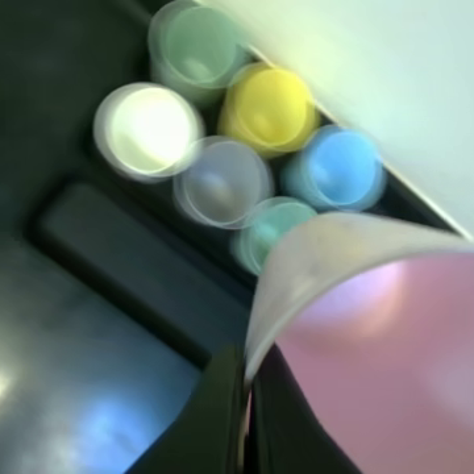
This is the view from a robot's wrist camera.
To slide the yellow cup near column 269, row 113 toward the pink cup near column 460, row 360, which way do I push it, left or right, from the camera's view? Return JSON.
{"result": "right"}
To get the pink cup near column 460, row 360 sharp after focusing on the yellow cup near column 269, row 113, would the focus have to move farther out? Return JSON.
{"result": "no"}
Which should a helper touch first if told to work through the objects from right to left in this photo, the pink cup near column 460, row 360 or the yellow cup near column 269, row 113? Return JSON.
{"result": "the pink cup"}
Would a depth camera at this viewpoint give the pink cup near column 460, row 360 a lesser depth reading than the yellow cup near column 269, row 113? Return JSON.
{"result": "yes"}
